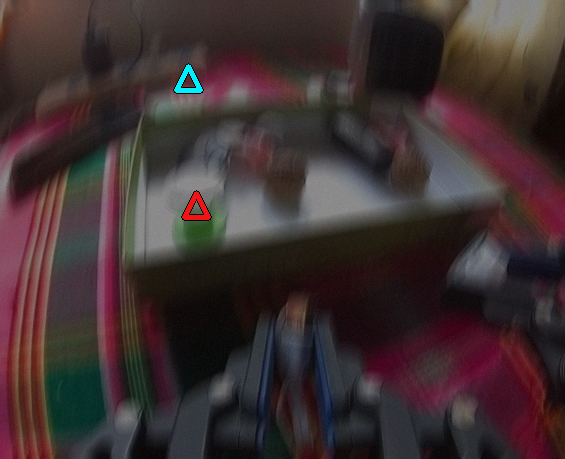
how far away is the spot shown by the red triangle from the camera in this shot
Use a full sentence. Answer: The camera is separated from the spot shown by the red triangle by 15.3 cm.
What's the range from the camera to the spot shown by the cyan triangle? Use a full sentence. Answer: The distance from the camera to the spot shown by the cyan triangle is 38.2 cm.
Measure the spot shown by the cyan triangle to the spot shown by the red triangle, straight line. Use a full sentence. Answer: The vector from the spot shown by the cyan triangle to the spot shown by the red triangle has a length of 31.7 cm.
